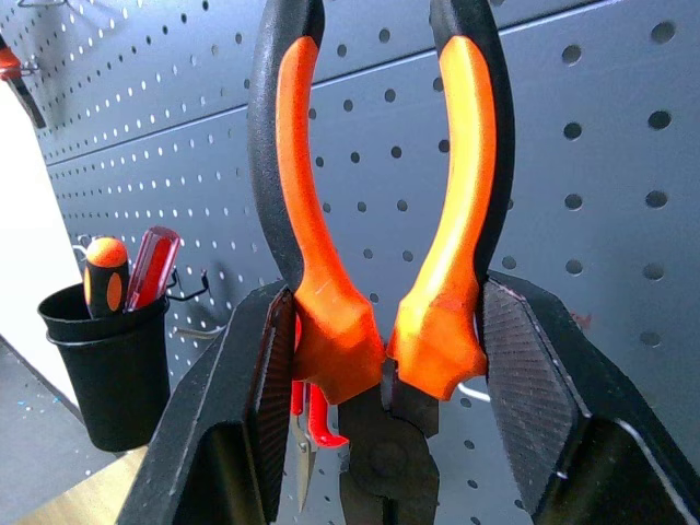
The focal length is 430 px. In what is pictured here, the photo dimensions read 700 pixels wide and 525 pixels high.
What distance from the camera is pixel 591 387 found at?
61mm

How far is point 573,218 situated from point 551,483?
12.3 cm

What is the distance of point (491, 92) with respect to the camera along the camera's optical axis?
81 mm

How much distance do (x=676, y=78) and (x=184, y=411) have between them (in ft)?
0.541

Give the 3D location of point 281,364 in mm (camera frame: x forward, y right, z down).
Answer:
(79, -11, 19)

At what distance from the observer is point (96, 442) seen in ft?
1.141

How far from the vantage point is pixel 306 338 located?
0.087 m

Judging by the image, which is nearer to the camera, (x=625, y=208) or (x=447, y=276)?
(x=447, y=276)

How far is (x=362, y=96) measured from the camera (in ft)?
0.680

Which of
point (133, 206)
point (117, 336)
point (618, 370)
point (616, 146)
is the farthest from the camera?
point (133, 206)

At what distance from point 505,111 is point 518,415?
0.056 metres

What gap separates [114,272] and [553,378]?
298 millimetres

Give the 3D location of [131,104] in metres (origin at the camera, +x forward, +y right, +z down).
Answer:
(0.367, -0.182, -0.138)

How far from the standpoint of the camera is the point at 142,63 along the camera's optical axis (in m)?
0.335

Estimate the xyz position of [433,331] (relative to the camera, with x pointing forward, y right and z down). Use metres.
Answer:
(0.084, 0.018, 0.013)

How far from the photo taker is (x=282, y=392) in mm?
79

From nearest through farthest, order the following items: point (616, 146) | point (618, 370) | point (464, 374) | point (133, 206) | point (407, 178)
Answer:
1. point (618, 370)
2. point (464, 374)
3. point (616, 146)
4. point (407, 178)
5. point (133, 206)

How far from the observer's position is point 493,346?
0.086 meters

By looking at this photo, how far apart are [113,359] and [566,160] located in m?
0.321

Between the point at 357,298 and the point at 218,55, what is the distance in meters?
0.249

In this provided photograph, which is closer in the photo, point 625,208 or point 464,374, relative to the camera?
point 464,374

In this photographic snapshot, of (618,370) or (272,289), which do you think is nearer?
(618,370)

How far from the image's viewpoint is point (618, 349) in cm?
16.7
